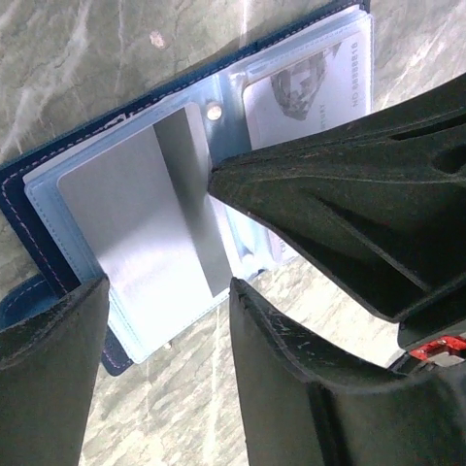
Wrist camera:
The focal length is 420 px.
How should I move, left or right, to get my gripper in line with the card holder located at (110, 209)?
Left.
